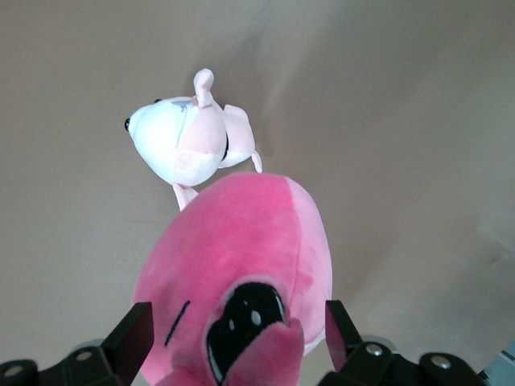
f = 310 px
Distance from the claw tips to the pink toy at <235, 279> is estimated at 3.0 centimeters.
